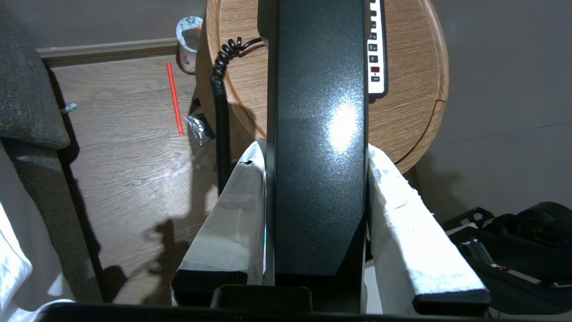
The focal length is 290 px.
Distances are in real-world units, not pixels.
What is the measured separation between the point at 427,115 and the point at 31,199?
68.2cm

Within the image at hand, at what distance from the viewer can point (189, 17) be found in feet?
2.455

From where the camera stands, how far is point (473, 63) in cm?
87.0

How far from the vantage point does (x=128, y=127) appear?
843 mm

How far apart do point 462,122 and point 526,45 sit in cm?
27.1

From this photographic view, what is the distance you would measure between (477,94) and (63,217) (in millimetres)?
1136

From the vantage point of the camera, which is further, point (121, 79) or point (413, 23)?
point (121, 79)

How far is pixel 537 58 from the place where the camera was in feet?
2.421

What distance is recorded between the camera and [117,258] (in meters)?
0.803

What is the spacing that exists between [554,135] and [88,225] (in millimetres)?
1270

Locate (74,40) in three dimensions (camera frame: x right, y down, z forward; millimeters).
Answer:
(-523, -308, 709)

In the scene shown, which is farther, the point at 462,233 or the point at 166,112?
the point at 166,112

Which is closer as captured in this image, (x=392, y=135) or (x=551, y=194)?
(x=392, y=135)

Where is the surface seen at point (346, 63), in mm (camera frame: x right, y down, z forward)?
(21, -36, 101)

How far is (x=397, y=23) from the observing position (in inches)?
19.00

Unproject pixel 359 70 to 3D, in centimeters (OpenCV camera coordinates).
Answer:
(2.5, -3.3, 10.1)

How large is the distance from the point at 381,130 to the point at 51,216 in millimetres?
613

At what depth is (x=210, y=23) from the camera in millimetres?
364

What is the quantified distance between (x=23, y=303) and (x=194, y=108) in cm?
67.0

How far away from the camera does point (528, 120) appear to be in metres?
0.793

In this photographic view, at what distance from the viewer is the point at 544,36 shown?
714 millimetres
